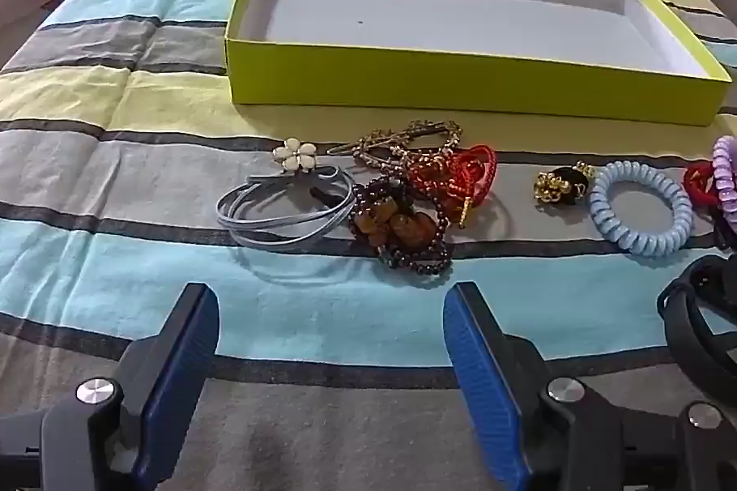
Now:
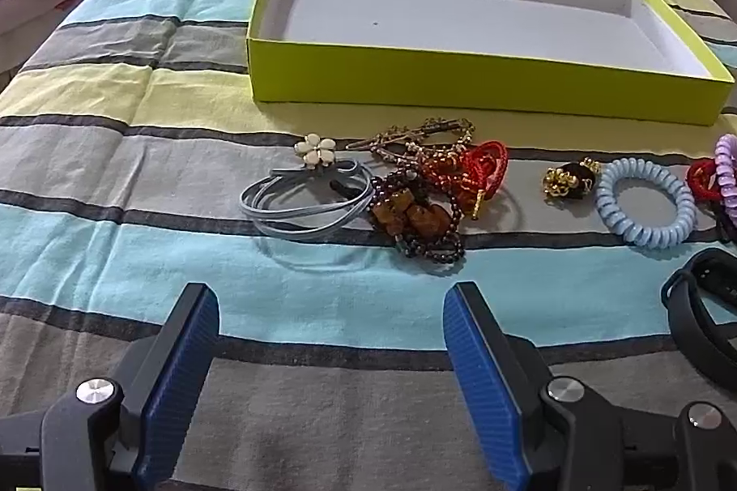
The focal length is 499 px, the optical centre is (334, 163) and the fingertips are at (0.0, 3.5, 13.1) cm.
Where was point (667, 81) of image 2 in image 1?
[663, 80]
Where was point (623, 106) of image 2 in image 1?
[616, 107]
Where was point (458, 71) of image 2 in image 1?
[446, 71]
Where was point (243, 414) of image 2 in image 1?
[218, 434]
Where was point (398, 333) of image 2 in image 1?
[382, 349]
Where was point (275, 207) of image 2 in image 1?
[253, 215]
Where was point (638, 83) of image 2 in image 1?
[633, 83]
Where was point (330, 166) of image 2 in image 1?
[311, 172]
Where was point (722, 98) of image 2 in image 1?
[719, 98]
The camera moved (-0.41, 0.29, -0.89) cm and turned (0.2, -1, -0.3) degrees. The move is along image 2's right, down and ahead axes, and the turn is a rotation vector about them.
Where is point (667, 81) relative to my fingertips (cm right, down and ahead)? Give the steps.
In image 1: (663, 80)
Lens distortion: too large to triangulate
Depth by eye: about 22.2 cm
Right of the camera: about 17.9 cm
Down from the camera: about -4.4 cm
Offset = (right, down, depth) - fingertips = (17.9, -4.4, 22.2) - (0.0, 3.5, 13.1) = (17.9, -7.9, 9.1) cm
Between the fingers? no
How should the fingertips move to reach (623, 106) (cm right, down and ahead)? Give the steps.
In image 1: (616, 107)
Lens distortion: too large to triangulate
Depth by eye: about 23.7 cm
Right of the camera: about 15.6 cm
Down from the camera: about -3.1 cm
Offset = (right, down, depth) - fingertips = (15.6, -3.1, 23.7) - (0.0, 3.5, 13.1) = (15.6, -6.6, 10.6) cm
Between the fingers? no
